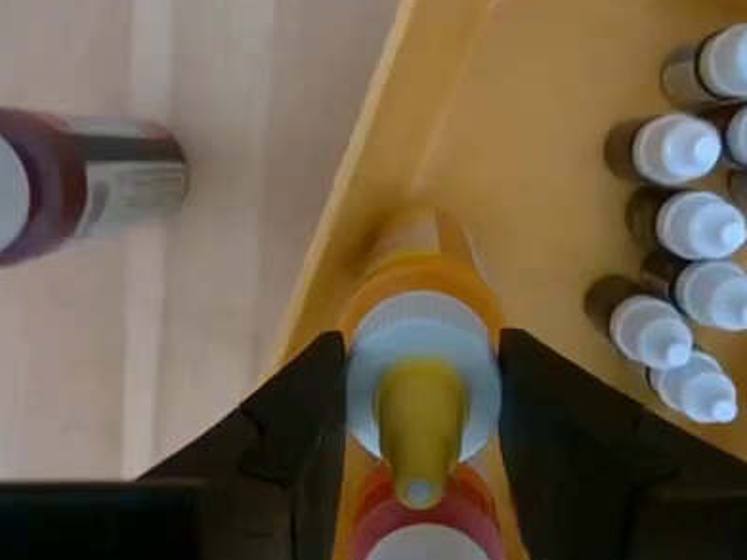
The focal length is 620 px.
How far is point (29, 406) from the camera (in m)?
0.217
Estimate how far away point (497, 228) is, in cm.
19.7
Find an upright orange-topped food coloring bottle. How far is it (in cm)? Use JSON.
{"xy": [417, 379], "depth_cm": 9.3}
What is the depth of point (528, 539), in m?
0.088
